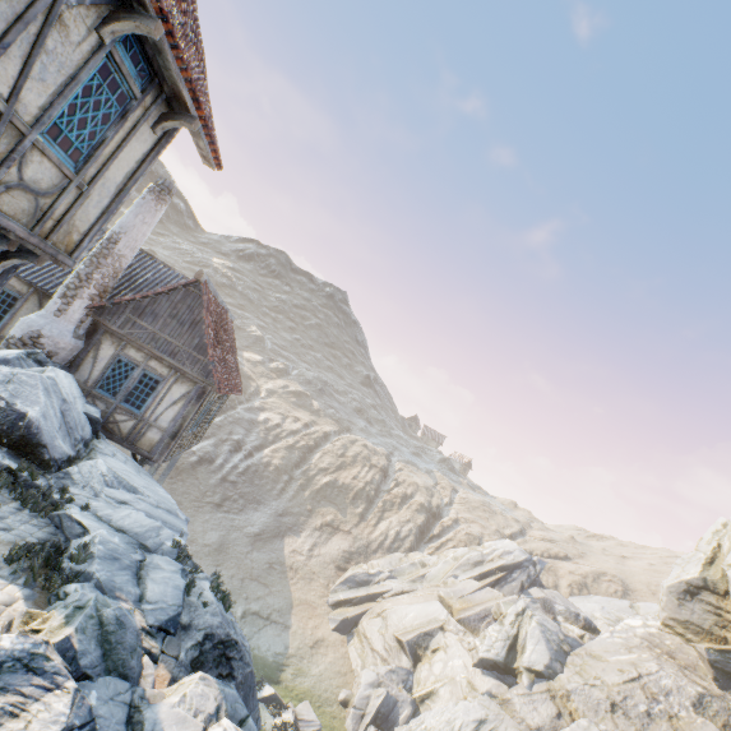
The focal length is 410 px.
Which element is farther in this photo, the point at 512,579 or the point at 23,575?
the point at 512,579

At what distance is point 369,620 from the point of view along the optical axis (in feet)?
93.4

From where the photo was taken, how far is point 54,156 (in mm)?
5240

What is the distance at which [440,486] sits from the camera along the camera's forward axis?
5977 cm

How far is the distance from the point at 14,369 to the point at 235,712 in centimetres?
887

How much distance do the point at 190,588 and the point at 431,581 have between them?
1204 inches

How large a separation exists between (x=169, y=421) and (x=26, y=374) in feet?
15.1

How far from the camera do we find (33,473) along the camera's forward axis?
7994 mm

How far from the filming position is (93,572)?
241 inches

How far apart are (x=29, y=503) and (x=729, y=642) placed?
31.7 meters

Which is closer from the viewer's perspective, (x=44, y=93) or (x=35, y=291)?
(x=44, y=93)

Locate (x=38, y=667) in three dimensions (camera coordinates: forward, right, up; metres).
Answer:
(3.90, -3.10, -2.89)

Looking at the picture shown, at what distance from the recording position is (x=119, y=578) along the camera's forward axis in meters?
6.38

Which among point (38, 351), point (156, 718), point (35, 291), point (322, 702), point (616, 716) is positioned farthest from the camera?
point (322, 702)

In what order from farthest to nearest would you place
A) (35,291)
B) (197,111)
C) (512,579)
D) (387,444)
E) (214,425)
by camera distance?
(387,444), (214,425), (512,579), (35,291), (197,111)

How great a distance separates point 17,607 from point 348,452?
48440 mm

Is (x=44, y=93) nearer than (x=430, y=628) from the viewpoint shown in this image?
Yes

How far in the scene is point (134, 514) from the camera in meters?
8.56

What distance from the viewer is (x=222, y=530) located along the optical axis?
3231 centimetres

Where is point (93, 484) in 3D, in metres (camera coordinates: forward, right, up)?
(8.97, -5.85, -2.60)

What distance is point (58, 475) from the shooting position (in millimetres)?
8672

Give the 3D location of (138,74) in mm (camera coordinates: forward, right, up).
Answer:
(5742, -3011, 3855)

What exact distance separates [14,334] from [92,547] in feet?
29.8
